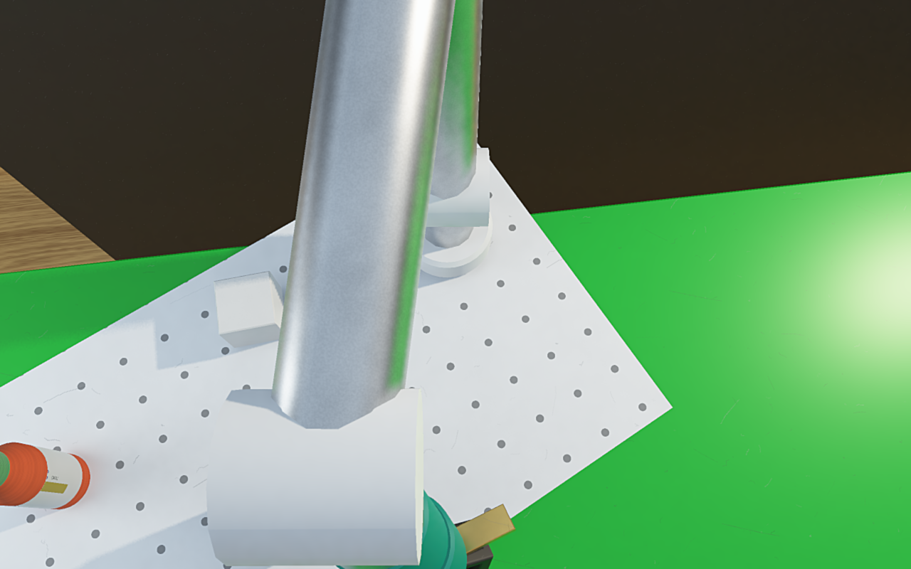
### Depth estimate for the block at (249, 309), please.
65.6 cm.

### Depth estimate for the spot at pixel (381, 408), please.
26.8 cm.

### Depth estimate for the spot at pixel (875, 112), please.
115.3 cm.

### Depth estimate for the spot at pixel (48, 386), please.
68.5 cm.

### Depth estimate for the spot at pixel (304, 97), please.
93.1 cm.

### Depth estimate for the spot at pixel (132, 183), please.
108.3 cm.

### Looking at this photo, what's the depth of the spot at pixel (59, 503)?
62.7 cm.

